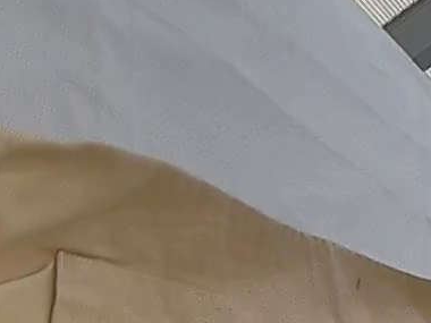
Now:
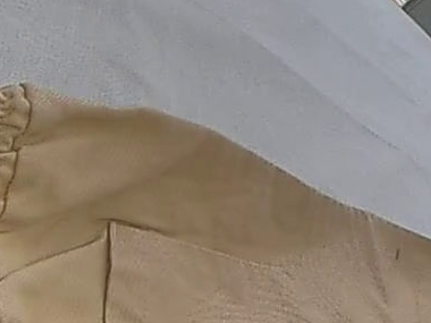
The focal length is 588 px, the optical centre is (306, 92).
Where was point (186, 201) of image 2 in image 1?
[137, 230]
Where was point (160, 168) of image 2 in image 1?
[109, 200]
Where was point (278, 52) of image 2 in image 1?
[251, 73]
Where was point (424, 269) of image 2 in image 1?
[385, 298]
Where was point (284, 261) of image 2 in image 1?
[237, 289]
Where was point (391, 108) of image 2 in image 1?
[366, 130]
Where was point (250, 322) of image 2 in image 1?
out of view
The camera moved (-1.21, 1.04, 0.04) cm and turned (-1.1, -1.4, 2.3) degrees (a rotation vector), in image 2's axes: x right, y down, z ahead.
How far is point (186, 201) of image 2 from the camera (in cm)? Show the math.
Same point in image 1: (137, 230)
Lens distortion: too large to triangulate
Depth by eye ≈ 23.0 cm
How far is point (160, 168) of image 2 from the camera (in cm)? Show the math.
Same point in image 1: (109, 200)
Lens distortion: too large to triangulate
Depth by eye ≈ 20.5 cm
